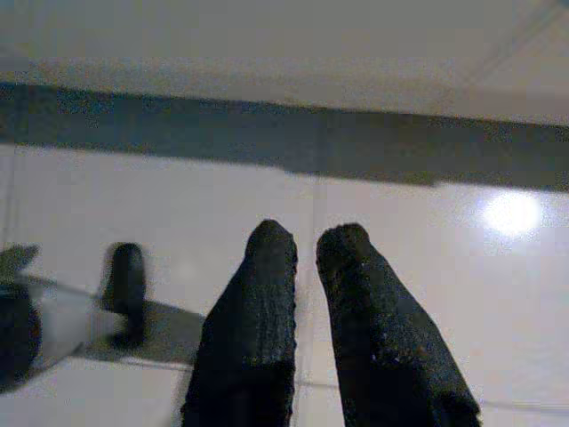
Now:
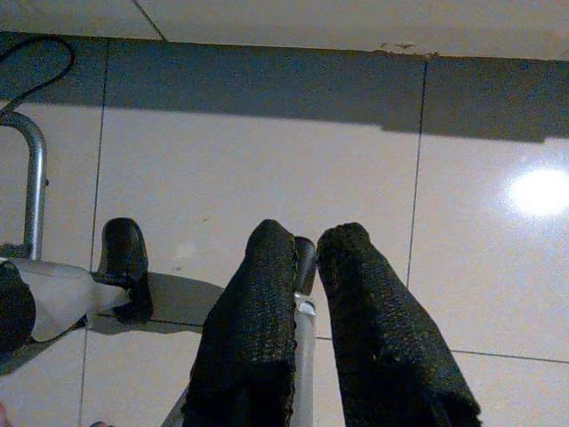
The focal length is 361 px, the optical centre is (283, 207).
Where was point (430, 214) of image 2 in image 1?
hidden
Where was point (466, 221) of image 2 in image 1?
hidden
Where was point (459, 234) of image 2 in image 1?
hidden
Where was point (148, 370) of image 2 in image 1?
[60, 395]
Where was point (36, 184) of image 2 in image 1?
out of view
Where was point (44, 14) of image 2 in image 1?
out of view
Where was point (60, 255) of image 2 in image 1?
out of view
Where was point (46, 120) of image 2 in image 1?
out of view
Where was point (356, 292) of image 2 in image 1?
on the gripper
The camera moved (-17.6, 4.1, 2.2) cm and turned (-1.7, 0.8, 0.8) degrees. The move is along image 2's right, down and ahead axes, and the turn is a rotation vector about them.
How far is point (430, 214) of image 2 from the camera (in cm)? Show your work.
In image 1: hidden, so can't triangulate
Depth by eye ≈ 62.2 cm
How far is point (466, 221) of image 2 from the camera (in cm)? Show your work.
In image 1: hidden, so can't triangulate
Depth by eye ≈ 61.8 cm
